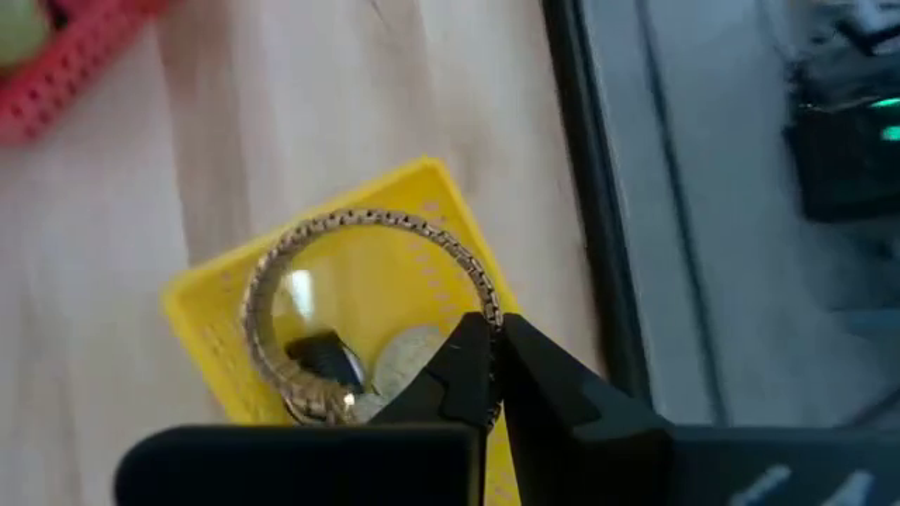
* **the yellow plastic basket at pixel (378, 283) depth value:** 225mm
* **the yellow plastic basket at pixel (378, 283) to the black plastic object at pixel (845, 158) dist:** 2816mm
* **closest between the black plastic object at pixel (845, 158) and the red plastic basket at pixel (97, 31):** the red plastic basket
